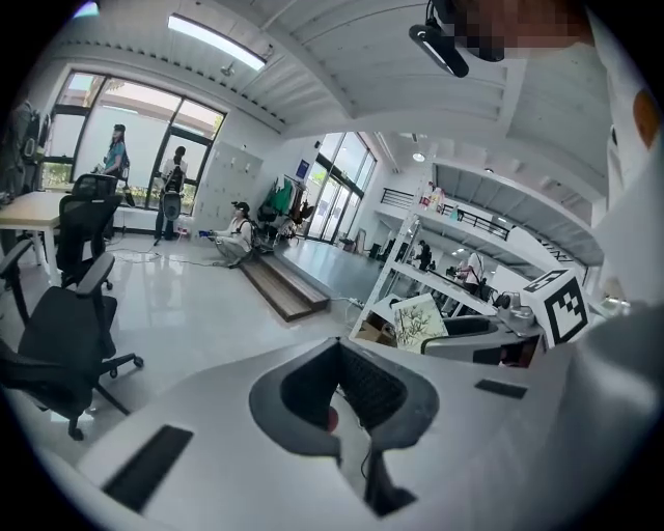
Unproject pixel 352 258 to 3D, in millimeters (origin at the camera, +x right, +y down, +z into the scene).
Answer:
(679, -160, 5906)

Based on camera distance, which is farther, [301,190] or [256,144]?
[301,190]

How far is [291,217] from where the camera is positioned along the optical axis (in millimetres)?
3840

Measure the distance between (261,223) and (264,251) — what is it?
1292 mm

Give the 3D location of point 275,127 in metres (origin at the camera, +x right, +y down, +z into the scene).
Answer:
(-1.302, -3.014, 2.695)

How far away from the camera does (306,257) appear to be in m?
3.586

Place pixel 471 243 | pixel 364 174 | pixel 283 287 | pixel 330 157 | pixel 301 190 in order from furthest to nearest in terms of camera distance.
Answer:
pixel 364 174, pixel 330 157, pixel 301 190, pixel 283 287, pixel 471 243

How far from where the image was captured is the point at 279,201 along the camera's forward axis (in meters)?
3.412

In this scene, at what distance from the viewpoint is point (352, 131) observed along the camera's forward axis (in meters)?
2.066

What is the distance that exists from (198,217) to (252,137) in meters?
1.990

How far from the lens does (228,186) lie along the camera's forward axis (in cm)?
236.1

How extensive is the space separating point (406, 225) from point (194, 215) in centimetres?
320.1

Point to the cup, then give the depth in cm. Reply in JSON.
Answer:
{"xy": [417, 320], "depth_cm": 15.6}

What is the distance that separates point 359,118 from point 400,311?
8.834 feet

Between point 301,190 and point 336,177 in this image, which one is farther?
point 336,177

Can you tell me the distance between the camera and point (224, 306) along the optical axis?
1.410 m

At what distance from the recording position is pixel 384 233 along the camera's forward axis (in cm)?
971.7

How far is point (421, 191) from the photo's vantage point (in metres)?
1.009
